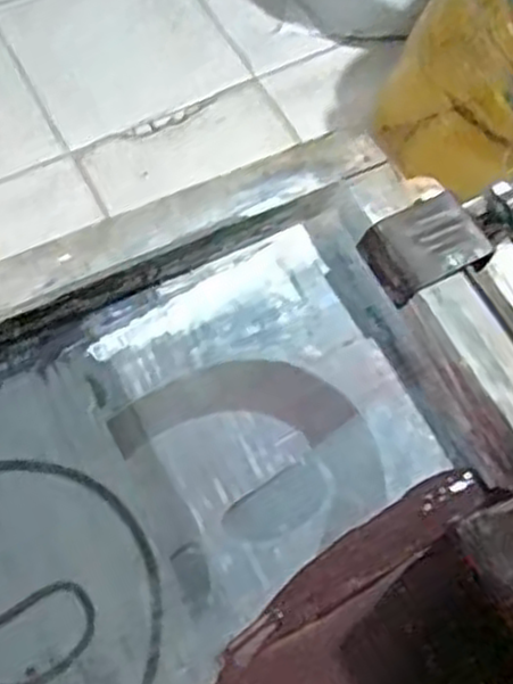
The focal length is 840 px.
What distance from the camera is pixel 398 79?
5.162 ft

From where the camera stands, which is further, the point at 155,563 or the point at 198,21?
the point at 198,21

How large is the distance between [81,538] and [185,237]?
0.626 feet

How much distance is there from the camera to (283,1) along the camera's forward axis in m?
1.725

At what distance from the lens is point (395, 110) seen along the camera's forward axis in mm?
1555

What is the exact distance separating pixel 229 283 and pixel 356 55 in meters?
1.300

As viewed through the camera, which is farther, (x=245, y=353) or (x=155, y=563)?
(x=245, y=353)

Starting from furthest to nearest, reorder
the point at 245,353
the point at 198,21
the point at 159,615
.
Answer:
the point at 198,21 > the point at 245,353 > the point at 159,615

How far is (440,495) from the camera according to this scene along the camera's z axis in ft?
1.748

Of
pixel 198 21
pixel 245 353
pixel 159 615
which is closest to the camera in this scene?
pixel 159 615

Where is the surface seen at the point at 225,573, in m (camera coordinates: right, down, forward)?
(-0.020, 0.128, 0.497)

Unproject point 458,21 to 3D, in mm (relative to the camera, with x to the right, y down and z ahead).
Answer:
(334, -534, 1367)

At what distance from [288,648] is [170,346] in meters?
0.184

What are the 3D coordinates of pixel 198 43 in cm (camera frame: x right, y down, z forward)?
(-12.3, -64.1, 172.0)

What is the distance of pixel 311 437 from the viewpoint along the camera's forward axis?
1.753 feet

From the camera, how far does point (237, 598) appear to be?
493 mm

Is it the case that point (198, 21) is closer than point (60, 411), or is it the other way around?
point (60, 411)

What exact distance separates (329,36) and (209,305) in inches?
52.91

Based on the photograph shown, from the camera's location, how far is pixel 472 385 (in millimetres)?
527

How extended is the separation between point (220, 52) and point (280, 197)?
1.287 m

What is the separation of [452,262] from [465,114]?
0.977 metres

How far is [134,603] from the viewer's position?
0.483 meters

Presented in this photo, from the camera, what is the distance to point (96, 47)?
5.540 ft
